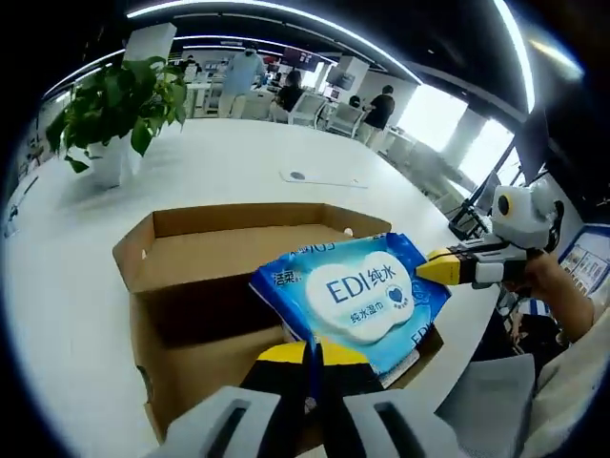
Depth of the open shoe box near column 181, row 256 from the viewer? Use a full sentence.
Along the camera's viewing axis, the open shoe box near column 181, row 256 is 0.183 m out.

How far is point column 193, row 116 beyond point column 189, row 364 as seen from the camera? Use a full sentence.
Seen from the camera, point column 193, row 116 lies further off than point column 189, row 364 by about 1.953 m.

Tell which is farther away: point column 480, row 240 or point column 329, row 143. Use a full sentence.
From the camera's viewpoint, the farther of point column 480, row 240 and point column 329, row 143 is point column 329, row 143.

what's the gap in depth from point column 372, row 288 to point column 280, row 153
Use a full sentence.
The range offset of point column 280, row 153 beyond point column 372, row 288 is 0.433 m.

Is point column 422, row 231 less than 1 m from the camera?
Yep

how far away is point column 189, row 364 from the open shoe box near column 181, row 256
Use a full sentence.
Going straight from the open shoe box near column 181, row 256 to point column 189, row 364 covers 0.119 m.

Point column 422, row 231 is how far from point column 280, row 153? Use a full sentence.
Point column 422, row 231 lies at a distance from point column 280, row 153 of about 0.515 m.

